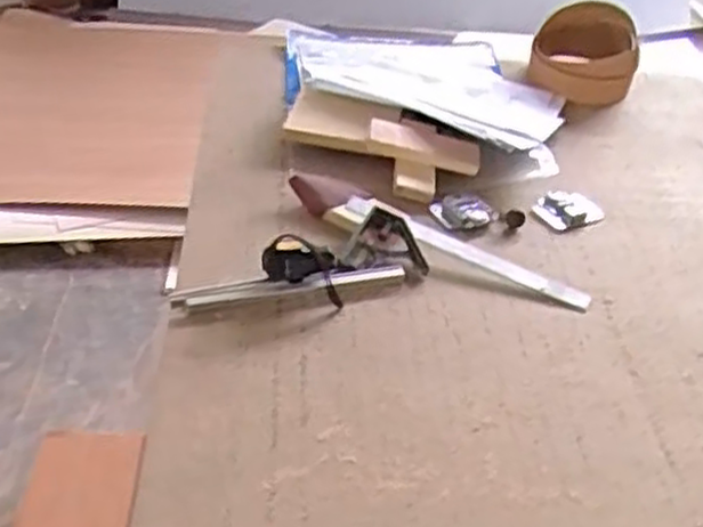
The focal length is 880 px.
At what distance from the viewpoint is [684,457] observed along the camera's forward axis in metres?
0.83

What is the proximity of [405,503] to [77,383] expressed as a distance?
1.35 m

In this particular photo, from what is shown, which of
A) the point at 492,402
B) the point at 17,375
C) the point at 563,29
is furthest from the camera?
the point at 17,375

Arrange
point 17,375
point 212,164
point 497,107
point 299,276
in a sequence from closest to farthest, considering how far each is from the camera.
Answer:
point 299,276 < point 212,164 < point 497,107 < point 17,375

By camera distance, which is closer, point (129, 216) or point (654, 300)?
point (654, 300)

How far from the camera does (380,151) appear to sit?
118.9 cm

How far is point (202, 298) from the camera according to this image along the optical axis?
932mm

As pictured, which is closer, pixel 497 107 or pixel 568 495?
pixel 568 495

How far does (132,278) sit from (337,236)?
1.38 meters

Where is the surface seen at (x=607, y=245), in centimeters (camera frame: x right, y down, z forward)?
(32.0, -2.1, 111.4)

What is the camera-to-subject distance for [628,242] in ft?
3.69

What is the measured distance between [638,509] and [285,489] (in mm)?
309

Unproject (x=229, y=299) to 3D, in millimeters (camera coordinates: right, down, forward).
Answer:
(-131, 39, 935)

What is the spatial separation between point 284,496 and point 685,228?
70.5cm

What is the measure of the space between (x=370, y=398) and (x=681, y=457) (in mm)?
298

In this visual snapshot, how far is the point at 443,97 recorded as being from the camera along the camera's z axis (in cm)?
140.4

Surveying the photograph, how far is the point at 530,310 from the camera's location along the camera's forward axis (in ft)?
3.23

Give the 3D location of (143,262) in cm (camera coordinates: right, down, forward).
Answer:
(-56.7, -0.1, 235.9)

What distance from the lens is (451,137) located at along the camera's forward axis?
123.1 cm

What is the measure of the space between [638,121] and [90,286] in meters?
1.44

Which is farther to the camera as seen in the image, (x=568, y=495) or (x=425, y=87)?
(x=425, y=87)

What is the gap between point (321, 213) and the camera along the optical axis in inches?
42.50

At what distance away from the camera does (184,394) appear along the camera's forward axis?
820mm
